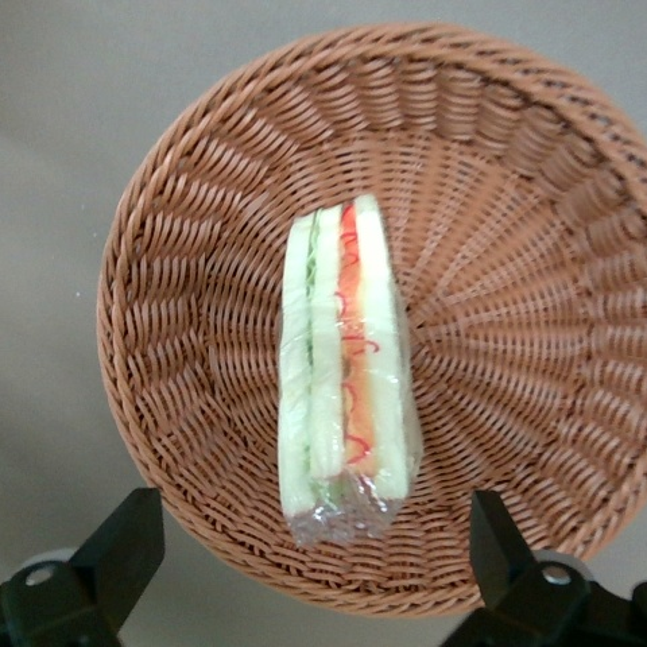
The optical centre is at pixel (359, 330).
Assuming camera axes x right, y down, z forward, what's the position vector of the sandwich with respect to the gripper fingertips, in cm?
[0.6, -3.9, 4.4]

